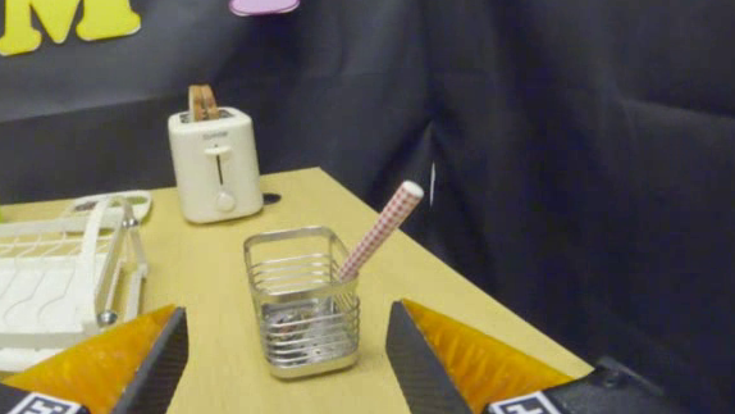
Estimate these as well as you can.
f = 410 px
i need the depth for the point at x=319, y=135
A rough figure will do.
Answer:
approx. 38 in
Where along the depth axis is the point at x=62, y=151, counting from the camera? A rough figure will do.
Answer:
approx. 28 in
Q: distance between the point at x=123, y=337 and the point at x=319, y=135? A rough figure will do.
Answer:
approx. 35 in
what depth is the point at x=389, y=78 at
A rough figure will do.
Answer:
approx. 39 in
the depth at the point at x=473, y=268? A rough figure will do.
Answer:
approx. 39 in
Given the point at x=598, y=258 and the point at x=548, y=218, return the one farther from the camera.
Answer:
the point at x=548, y=218
